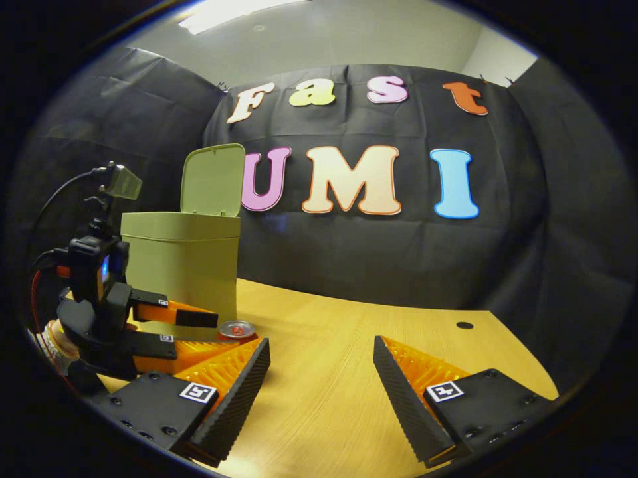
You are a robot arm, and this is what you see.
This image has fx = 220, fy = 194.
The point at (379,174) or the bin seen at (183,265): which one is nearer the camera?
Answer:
The bin seen at (183,265)
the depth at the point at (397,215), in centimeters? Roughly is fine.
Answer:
Roughly 69 cm
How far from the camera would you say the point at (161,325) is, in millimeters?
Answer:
Roughly 256 mm
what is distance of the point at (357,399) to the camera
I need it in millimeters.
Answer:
Roughly 223 mm
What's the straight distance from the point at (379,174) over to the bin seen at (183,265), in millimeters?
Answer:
Roughly 692 mm
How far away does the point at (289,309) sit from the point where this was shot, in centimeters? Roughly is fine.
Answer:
Roughly 59 cm
